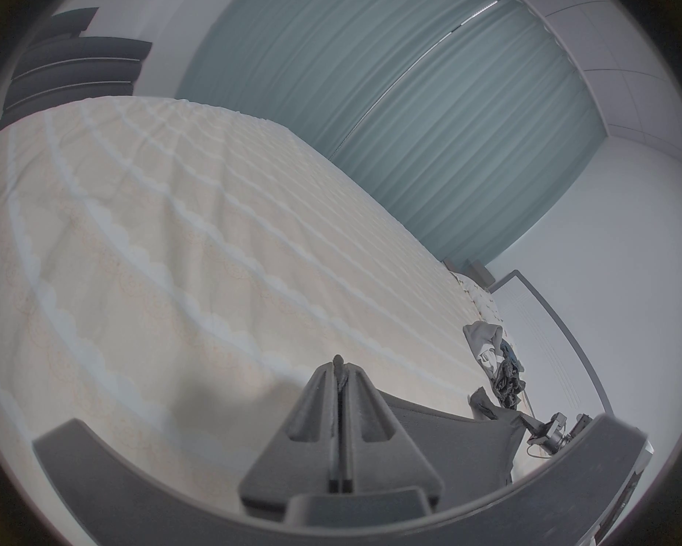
1. Estimate the distance between the camera and the spot at pixel x=214, y=344. (Unit: cm)
11.7 centimeters
2. The spot at pixel x=187, y=127 from the spot at pixel x=250, y=103, distance (cm)?
140.9 centimeters
3. What's the depth of the spot at pixel x=321, y=411 in this frame (cm)?
6.0 centimeters
